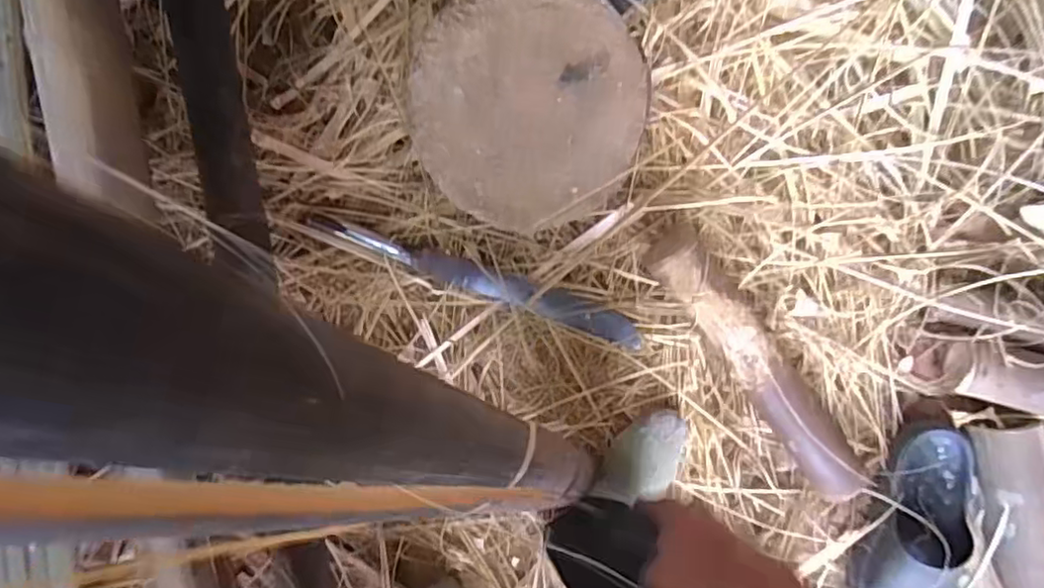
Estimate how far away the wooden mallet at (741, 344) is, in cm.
75.5
